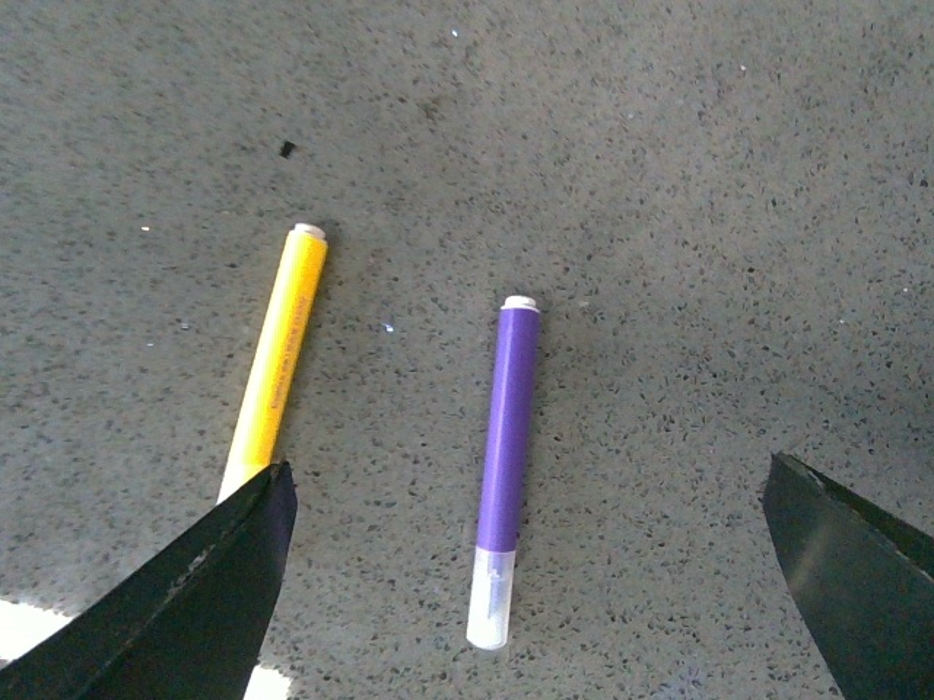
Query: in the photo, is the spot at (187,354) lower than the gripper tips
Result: No.
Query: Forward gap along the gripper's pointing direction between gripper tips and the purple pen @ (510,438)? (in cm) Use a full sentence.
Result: Along the gripper's pointing direction, the purple pen @ (510,438) lies ahead of the fingertips by 10.0 centimetres.
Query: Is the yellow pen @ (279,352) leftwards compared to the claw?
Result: Yes.
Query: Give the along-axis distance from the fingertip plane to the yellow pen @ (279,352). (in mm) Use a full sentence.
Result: The gripper's remaining advance to be level with the yellow pen @ (279,352) is 121 millimetres.
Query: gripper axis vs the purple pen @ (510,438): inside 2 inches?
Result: No.
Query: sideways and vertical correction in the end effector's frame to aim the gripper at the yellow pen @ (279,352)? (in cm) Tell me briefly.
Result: Go 8.2 centimetres left and 4.2 centimetres down.
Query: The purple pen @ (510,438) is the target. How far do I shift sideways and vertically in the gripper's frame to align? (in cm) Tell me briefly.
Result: Go 0.8 centimetres right and 6.8 centimetres down.
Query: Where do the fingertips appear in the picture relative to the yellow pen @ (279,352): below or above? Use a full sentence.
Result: In the picture, the fingertips are below the yellow pen @ (279,352).
